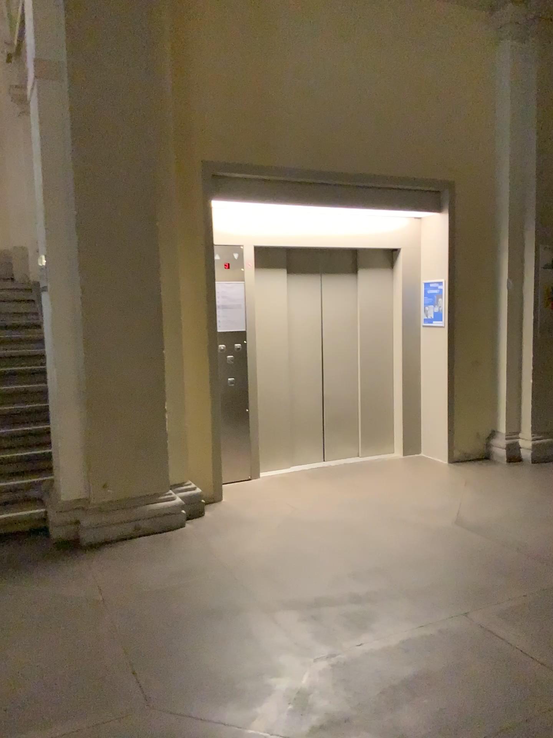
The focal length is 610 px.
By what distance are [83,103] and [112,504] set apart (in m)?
2.69

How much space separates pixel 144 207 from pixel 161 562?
2.36 metres

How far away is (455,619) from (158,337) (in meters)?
2.61

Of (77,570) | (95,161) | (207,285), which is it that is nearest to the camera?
(77,570)

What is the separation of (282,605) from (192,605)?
0.47m

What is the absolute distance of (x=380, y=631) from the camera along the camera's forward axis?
2926 mm

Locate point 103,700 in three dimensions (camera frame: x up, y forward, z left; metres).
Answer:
(-1.34, 2.47, 0.70)

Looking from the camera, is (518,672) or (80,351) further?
(80,351)

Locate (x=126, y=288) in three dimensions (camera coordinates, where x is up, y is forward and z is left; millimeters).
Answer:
(538, 4215, 1035)

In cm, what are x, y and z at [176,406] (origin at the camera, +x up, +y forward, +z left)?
(-30, 465, 77)

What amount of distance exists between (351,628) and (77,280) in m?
2.79

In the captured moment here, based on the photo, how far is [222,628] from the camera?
2977 mm

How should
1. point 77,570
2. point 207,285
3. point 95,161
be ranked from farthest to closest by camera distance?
point 207,285, point 95,161, point 77,570

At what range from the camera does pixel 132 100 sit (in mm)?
4137

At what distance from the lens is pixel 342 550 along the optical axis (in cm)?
389

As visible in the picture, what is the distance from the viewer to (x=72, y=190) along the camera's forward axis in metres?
4.11

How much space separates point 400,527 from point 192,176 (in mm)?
3051

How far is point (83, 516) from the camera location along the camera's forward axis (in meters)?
4.18

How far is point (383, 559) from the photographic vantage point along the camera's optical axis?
147 inches

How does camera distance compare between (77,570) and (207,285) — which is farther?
(207,285)

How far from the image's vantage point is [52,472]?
4.30 metres

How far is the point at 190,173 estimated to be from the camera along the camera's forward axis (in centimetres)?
477

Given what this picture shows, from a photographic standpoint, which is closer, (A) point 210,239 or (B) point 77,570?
(B) point 77,570
